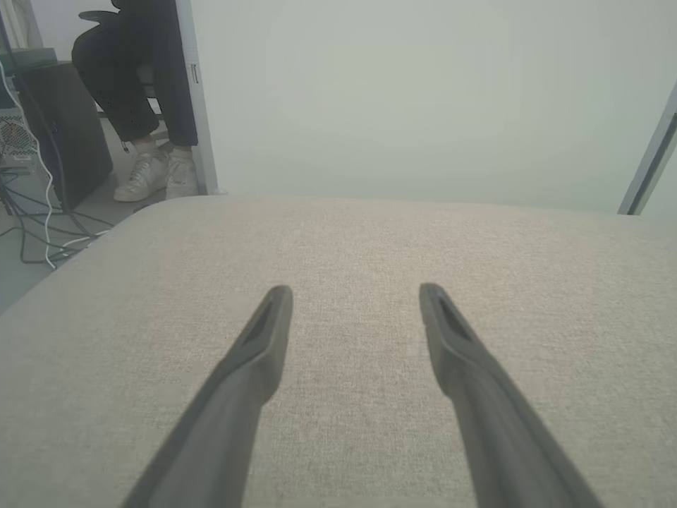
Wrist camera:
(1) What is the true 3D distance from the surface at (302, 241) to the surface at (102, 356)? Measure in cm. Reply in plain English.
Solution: The surface at (102, 356) lies at a distance from the surface at (302, 241) of about 19 centimetres.
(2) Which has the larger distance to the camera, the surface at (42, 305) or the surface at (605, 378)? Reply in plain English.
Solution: Ranking the surface at (42, 305) and the surface at (605, 378) by depth, the farther comes out as the surface at (42, 305).
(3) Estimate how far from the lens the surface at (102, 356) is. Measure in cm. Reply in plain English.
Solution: In camera coordinates, the surface at (102, 356) has a depth of 25 centimetres.
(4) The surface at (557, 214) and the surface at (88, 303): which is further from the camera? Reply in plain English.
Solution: For the surface at (557, 214) versus the surface at (88, 303), the deeper object is the surface at (557, 214).
